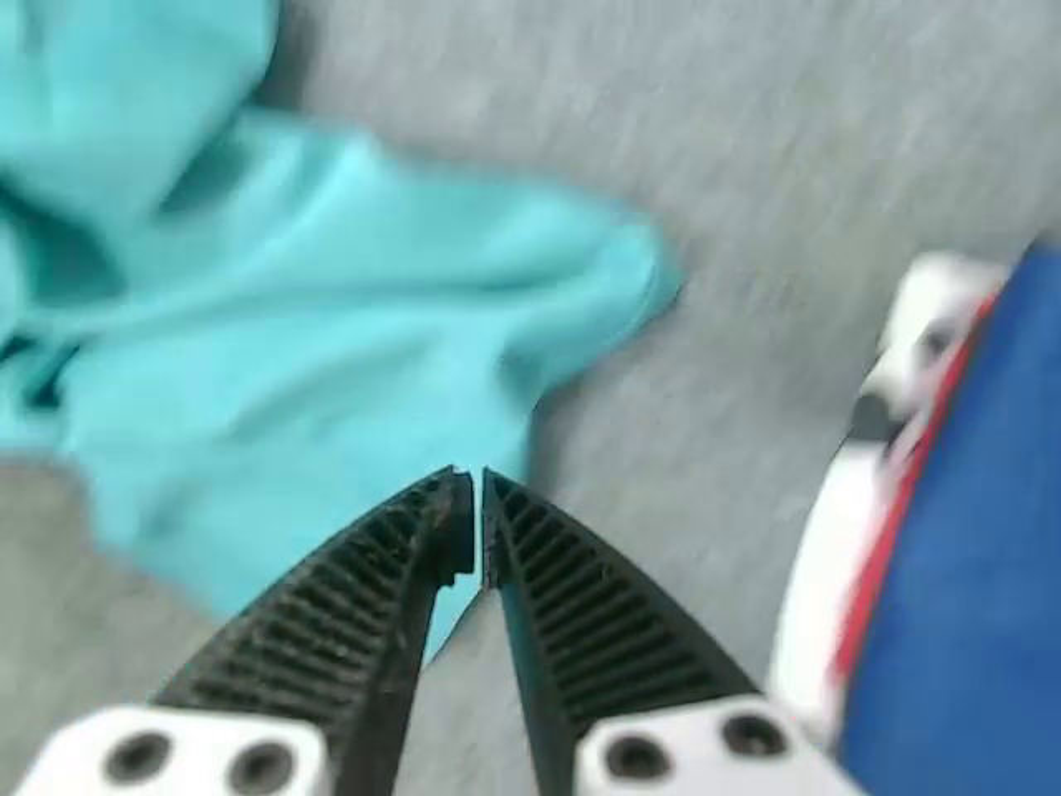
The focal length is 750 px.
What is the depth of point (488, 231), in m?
0.214
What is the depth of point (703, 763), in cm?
7.3
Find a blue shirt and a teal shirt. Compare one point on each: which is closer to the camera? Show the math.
Blue shirt: at (978, 549), depth ≈ 16.8 cm
Teal shirt: at (334, 317), depth ≈ 22.1 cm
Compare the depths: 16.8 < 22.1
Closer to the camera: blue shirt
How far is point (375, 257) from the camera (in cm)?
21.4
